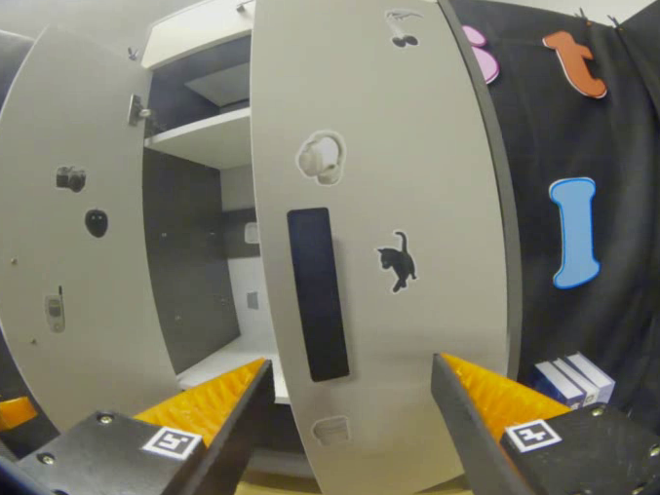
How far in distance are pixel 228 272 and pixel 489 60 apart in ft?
2.75

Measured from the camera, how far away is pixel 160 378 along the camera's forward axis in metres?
0.36

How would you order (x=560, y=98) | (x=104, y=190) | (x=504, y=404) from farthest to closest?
(x=560, y=98) > (x=104, y=190) > (x=504, y=404)

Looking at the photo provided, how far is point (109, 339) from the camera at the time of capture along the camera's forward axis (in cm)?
28.4

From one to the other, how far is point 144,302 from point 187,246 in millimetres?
167

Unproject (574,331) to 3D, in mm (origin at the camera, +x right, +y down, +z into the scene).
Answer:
(616, 257, 591)

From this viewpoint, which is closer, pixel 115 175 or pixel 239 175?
pixel 115 175

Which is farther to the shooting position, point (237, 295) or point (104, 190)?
point (237, 295)

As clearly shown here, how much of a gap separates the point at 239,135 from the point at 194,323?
0.36 metres

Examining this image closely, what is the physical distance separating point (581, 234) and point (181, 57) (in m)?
0.90

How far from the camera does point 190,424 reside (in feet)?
0.28

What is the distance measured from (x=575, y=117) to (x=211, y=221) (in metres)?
0.89

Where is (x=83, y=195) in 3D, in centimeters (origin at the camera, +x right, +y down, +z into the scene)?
(-27.9, -6.1, 26.7)

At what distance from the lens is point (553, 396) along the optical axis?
1.143ft

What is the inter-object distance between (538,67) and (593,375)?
2.571ft

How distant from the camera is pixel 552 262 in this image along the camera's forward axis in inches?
23.32

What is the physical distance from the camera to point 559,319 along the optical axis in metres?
0.60

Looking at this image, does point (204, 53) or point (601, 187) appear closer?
point (204, 53)

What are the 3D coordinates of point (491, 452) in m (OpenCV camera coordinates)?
(0.047, 0.071, 0.065)

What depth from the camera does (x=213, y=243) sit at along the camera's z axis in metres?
0.61

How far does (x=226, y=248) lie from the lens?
25.97 inches

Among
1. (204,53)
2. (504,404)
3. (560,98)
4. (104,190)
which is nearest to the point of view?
(504,404)

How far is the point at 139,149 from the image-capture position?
0.37 m
